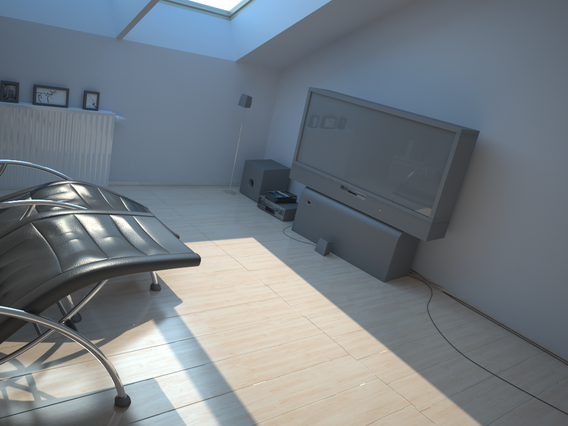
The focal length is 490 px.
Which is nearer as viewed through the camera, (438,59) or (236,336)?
(236,336)

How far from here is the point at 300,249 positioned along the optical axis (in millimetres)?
4664

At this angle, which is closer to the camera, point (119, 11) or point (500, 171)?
point (500, 171)

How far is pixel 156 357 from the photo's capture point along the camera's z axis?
2.71m

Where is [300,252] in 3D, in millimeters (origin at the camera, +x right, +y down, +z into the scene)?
(159, 367, 4612)

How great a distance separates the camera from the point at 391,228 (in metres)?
4.31

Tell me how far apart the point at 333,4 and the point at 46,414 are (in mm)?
3941

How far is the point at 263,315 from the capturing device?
133 inches

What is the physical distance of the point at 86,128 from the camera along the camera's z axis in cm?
478

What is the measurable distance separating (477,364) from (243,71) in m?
4.02

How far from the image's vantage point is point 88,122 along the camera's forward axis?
4.77m

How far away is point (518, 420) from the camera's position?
2.86 m

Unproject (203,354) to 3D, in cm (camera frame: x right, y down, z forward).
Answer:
(-46, 81, 282)

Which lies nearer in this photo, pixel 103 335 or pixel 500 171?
pixel 103 335

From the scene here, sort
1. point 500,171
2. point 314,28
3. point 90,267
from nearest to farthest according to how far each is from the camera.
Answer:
point 90,267 → point 500,171 → point 314,28

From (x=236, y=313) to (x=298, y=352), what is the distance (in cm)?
53

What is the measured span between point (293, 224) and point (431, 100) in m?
1.81

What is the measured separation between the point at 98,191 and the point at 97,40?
1.92 meters

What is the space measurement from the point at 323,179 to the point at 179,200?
62.1 inches

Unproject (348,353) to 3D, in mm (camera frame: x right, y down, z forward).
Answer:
(410, 899, 3145)

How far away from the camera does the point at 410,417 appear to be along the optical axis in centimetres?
268

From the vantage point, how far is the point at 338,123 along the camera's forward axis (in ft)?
15.3

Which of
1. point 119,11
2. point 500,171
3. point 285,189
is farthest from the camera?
point 285,189
